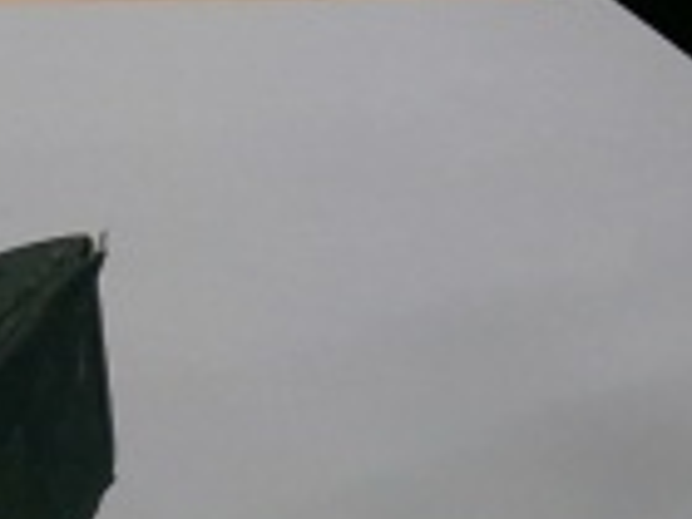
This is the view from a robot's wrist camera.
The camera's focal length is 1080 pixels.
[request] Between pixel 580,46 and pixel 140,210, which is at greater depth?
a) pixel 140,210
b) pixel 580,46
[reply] b)
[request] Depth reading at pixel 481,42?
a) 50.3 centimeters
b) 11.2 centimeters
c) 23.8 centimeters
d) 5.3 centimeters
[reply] a)
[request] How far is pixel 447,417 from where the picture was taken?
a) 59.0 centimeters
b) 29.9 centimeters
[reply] b)
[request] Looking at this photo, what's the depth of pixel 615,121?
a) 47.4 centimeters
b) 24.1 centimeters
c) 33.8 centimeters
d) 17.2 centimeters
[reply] a)
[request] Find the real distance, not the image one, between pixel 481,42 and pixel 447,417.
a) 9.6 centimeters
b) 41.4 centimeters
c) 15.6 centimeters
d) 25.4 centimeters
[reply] d)
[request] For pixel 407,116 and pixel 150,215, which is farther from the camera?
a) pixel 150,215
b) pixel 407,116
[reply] b)
